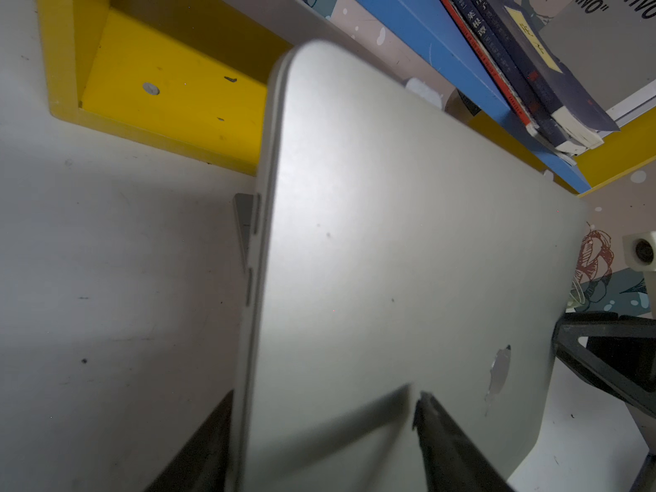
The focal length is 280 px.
In the pointing direction, the distance still to close between the jaws and the laptop is 16 mm.
The left/right gap between the gripper fingers and the laptop measures 25 mm to the right.
Seen from the wrist camera, the laptop sits off the gripper axis vertically, at 50 mm up.
